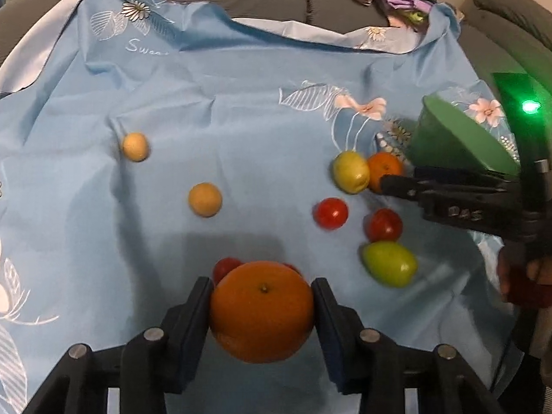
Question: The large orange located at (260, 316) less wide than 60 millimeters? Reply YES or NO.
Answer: YES.

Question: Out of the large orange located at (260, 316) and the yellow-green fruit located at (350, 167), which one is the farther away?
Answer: The yellow-green fruit.

